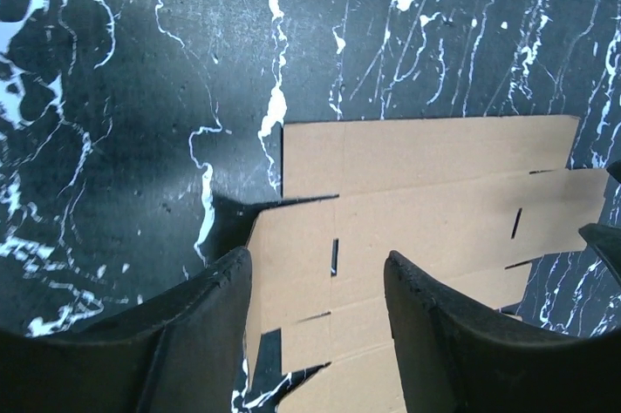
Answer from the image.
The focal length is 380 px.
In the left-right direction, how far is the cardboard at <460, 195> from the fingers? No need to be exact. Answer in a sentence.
The arm's lateral step to align the jaws with the cardboard at <460, 195> is 110 mm to the right.
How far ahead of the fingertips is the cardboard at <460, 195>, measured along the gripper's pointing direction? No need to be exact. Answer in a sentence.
Depth-wise, along the approach, the cardboard at <460, 195> lies in front of the fingers by 111 mm.
